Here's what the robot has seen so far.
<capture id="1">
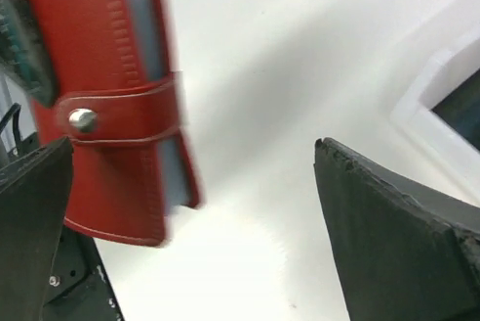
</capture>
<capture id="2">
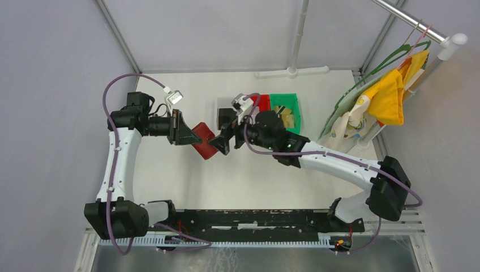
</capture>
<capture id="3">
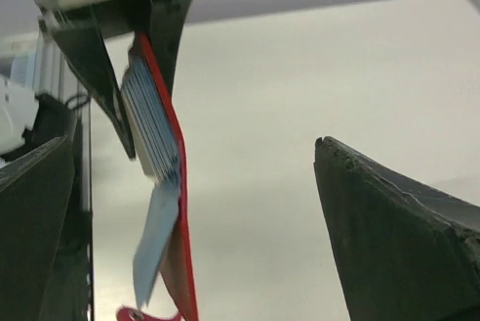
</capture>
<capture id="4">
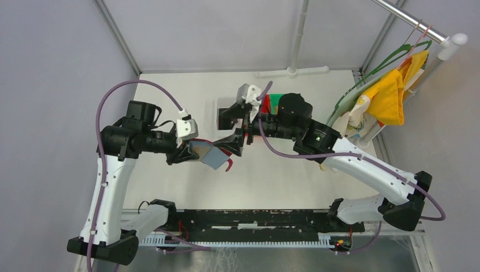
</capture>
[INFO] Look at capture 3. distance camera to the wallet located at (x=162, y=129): 22 cm
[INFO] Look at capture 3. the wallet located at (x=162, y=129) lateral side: Left
